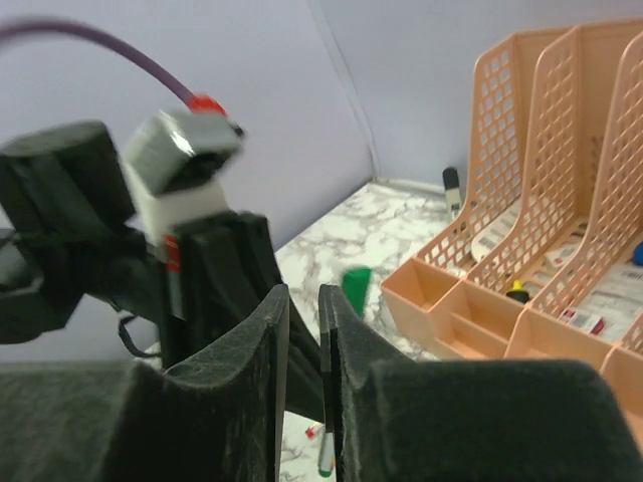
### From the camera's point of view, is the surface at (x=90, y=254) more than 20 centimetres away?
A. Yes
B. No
A. Yes

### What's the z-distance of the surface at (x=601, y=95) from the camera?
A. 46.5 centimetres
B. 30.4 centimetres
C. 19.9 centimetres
A. 46.5 centimetres

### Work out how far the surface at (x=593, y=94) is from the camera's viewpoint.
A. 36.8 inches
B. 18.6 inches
B. 18.6 inches

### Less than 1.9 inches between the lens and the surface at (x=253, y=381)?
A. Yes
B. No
B. No

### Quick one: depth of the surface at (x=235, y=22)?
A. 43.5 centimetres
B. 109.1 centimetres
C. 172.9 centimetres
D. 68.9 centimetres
D. 68.9 centimetres

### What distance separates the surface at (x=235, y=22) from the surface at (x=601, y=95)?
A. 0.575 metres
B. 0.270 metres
A. 0.575 metres

